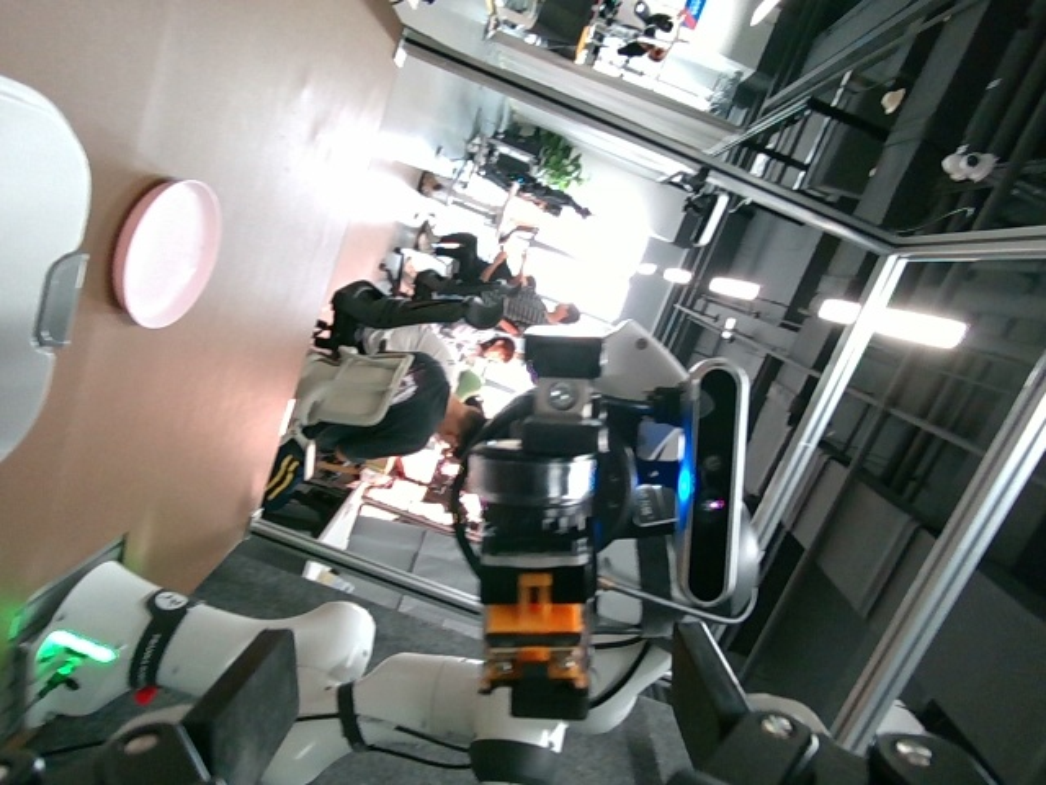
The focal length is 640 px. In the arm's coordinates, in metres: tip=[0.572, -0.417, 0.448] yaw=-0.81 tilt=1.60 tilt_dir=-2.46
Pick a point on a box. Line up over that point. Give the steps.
Box: pixel (33, 246)
Spot straight below the gripper: left of the image
Error right in the image ≈ 0.011 m
Error up in the image ≈ -0.228 m
Image right, in the arm's axes = (cos(yaw), sin(yaw)) = (cos(-0.81), sin(-0.81)) = (0.689, -0.724)
Image up, in the arm's axes = (-sin(yaw), cos(yaw)) = (0.724, 0.689)
Move = error right · image right + error up · image up = 0.011 · (0.689, -0.724) + (-0.228) · (0.724, 0.689) = (-0.157, -0.165) m
Target = tip + move = (0.572, -0.417) + (-0.157, -0.165) = (0.415, -0.582) m
Distance to move = √((-0.157)² + (-0.165)²) = 0.228 m
Lined up to begin with (within 0.02 m)? 0.228 ≥ 0.02, so no
